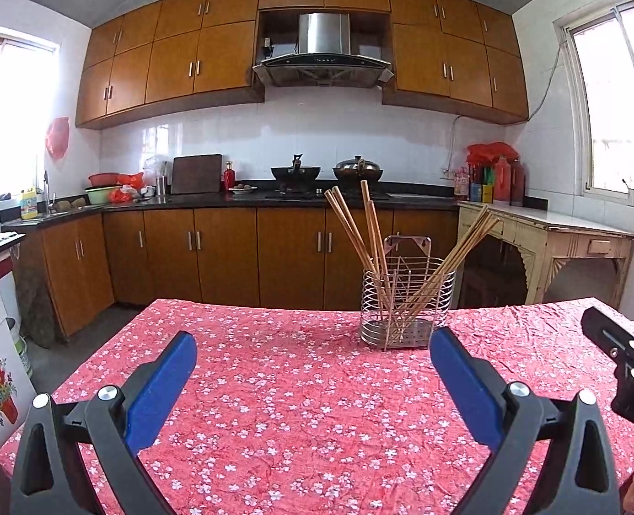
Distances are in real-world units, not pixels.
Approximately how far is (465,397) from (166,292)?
6.033 feet

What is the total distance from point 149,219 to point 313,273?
3.413 feet

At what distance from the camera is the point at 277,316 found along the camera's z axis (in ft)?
1.697

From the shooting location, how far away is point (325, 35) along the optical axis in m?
1.397

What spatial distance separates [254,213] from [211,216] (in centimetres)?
24.8

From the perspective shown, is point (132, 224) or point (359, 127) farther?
point (359, 127)

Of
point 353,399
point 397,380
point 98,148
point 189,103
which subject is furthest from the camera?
point 98,148

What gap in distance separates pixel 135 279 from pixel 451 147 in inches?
96.89

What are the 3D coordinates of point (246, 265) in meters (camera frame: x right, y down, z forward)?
(-0.396, 0.048, 1.551)

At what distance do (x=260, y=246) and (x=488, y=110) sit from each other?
5.937 ft

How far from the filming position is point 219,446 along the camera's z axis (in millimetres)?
227

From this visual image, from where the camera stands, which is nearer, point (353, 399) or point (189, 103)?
point (353, 399)

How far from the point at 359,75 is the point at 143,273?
6.204ft

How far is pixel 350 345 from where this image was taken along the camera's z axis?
429mm

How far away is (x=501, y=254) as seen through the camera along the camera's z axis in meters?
1.493

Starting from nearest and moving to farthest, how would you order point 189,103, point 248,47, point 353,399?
point 353,399
point 248,47
point 189,103

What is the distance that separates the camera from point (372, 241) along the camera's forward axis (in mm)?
373

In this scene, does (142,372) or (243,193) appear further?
(243,193)

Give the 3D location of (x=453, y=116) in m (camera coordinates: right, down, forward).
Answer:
(1.063, -1.086, 1.807)

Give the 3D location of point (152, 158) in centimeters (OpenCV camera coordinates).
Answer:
(-130.5, -78.0, 186.0)

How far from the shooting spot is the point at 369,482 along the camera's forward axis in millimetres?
195

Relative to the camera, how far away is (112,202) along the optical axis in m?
1.676

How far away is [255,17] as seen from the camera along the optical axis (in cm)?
130.6
